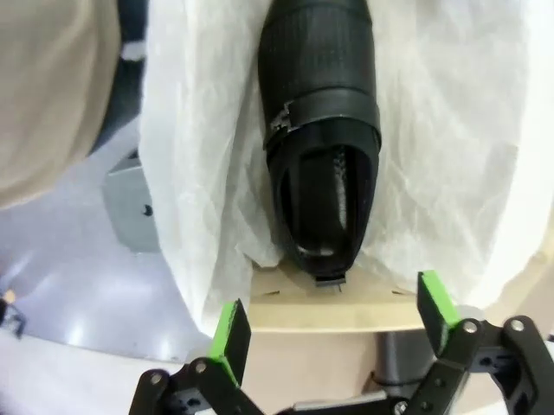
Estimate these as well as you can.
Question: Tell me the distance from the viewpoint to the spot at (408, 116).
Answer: 0.250 m from the camera.

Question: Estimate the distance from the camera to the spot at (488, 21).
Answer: Estimated at 0.156 m.

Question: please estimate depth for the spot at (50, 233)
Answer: 1.326 m, roughly.

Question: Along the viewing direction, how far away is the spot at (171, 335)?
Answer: The camera is 1.565 m from the spot at (171, 335).

